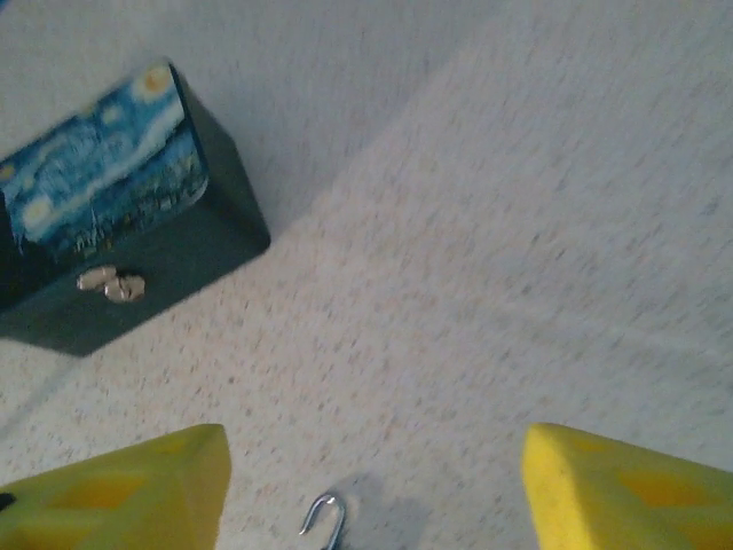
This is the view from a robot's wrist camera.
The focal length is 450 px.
Operator: does the gripper need to shift right to line up with the night-sky box at column 115, row 229
(Y/N)
Robot: N
Operator: How far into the scene is the night-sky box at column 115, row 229, counting from the camera, in cm? No need to be exact.
Robot: 25 cm or so.
